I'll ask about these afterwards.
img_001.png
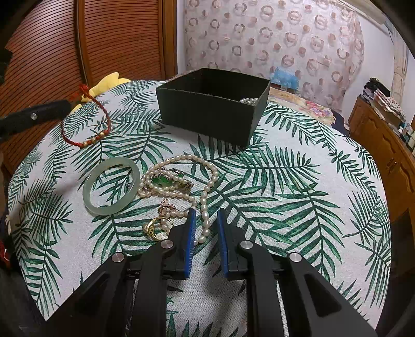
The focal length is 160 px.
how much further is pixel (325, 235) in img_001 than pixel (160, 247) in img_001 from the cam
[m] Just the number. 0.038
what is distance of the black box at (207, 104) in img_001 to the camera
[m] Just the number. 0.163
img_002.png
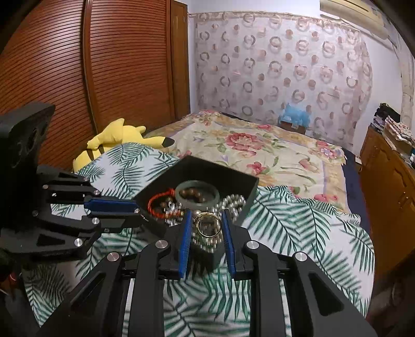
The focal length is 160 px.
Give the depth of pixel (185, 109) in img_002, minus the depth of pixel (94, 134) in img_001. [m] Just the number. 2.034
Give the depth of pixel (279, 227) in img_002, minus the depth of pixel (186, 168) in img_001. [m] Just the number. 0.047
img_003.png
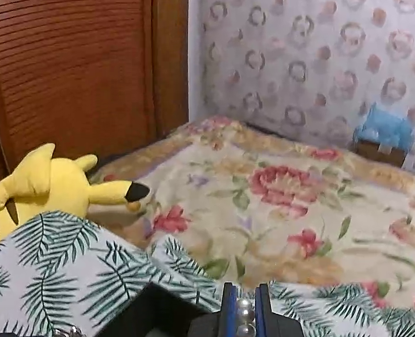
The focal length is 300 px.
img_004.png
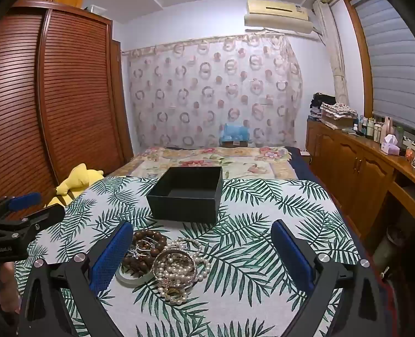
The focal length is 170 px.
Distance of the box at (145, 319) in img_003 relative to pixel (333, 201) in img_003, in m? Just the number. 0.842
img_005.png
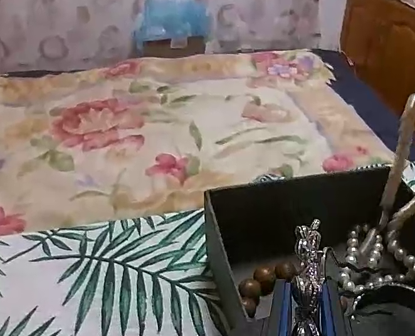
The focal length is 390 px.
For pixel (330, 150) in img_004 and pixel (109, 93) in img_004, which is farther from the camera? pixel (330, 150) in img_004
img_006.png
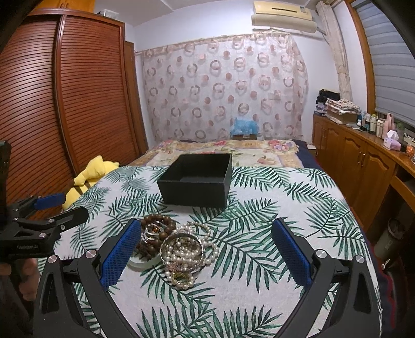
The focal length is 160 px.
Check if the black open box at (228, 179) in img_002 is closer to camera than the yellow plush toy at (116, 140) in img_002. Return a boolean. True
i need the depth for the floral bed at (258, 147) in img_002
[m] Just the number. 0.982
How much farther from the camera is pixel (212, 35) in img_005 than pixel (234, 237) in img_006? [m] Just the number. 1.754
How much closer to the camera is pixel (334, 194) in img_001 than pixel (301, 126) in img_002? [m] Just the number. 1.368
